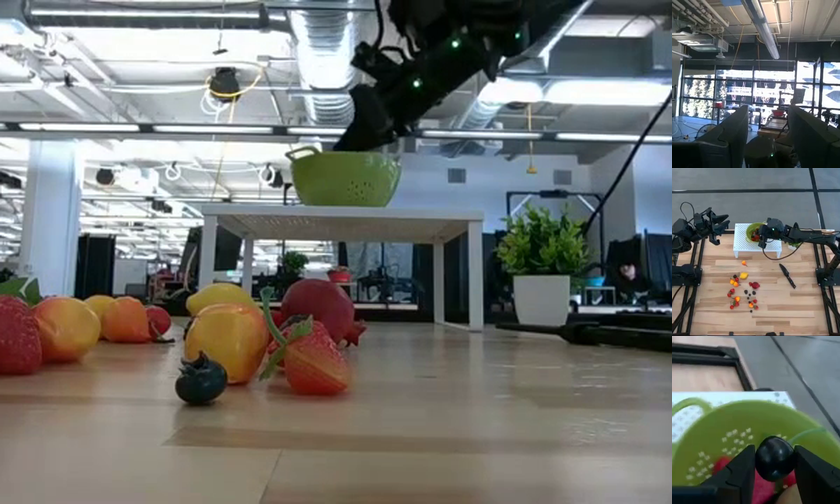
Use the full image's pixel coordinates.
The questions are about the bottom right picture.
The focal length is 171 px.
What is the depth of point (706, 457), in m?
0.140
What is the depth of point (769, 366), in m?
2.118
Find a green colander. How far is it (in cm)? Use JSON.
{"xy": [696, 440], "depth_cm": 13.2}
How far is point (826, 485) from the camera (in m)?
0.063
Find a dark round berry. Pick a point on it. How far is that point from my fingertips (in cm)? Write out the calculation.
Where the fingertips would meet: pixel (775, 452), depth: about 10.9 cm
Dark round berry: pixel (774, 457), depth: about 9.7 cm
Forward = object depth - fingertip depth = 9.7 - 10.9 = -1.2 cm
Right of the fingertips: about -0.2 cm
Down from the fingertips: about 0.1 cm
Distance = sqrt(forward^2 + right^2 + down^2) = sqrt((-1.2)^2 + (-0.2)^2 + 0.1^2) = 1.2 cm
